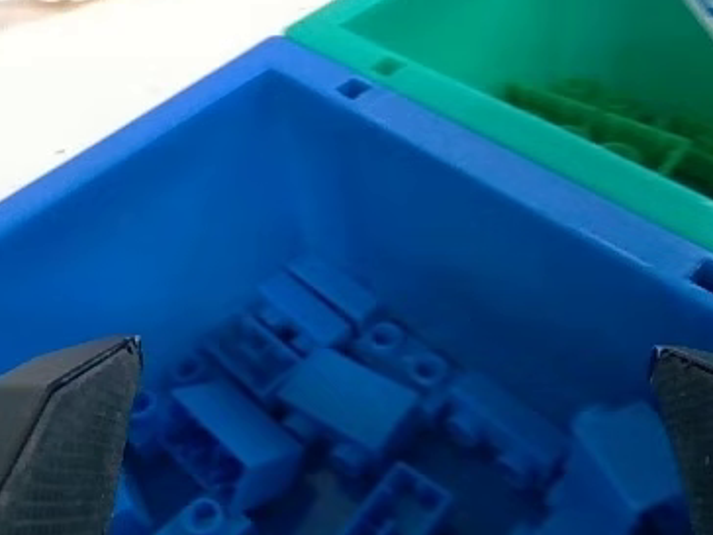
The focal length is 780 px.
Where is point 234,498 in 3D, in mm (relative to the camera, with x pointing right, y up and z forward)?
(-31, -59, 193)

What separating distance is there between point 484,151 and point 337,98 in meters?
0.043

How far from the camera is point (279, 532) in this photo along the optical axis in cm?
19.6

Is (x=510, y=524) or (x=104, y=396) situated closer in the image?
(x=104, y=396)

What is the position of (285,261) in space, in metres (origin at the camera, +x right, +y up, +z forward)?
(-0.023, 0.002, 0.249)

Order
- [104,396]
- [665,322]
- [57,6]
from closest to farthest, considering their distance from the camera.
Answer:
[104,396], [665,322], [57,6]

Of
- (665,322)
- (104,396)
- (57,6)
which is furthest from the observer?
(57,6)

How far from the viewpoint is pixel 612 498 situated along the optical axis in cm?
15.9

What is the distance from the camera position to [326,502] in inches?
7.91

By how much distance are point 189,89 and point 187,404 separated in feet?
0.278

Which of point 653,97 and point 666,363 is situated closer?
point 666,363

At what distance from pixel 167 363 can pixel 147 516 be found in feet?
0.155

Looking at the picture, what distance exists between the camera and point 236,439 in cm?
19.9

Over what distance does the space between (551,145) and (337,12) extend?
85mm

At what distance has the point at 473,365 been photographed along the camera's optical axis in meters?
0.217

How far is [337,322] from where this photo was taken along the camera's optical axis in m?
0.231

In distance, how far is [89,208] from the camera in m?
0.190

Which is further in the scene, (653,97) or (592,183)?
(653,97)

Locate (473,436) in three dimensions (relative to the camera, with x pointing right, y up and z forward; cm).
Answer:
(3.1, -4.5, 20.3)

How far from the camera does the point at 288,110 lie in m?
0.214

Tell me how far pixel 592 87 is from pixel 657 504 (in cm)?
18.5

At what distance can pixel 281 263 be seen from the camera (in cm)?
24.8

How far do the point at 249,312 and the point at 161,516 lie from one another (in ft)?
0.221
